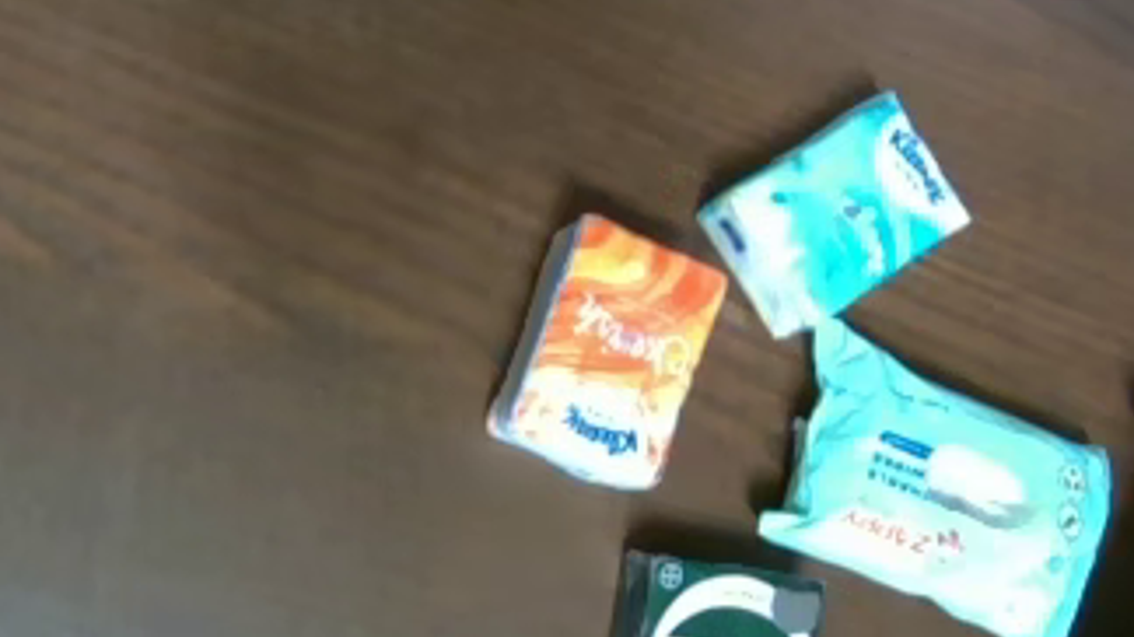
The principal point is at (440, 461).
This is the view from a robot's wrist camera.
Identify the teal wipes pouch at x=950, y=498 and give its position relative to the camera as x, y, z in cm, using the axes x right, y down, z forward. [16.5, 1.2, 37.0]
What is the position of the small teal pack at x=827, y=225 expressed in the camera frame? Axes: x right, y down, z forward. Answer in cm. [12.4, -7.6, 36.7]
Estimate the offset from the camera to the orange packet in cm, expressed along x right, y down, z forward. [5.6, -4.8, 35.1]
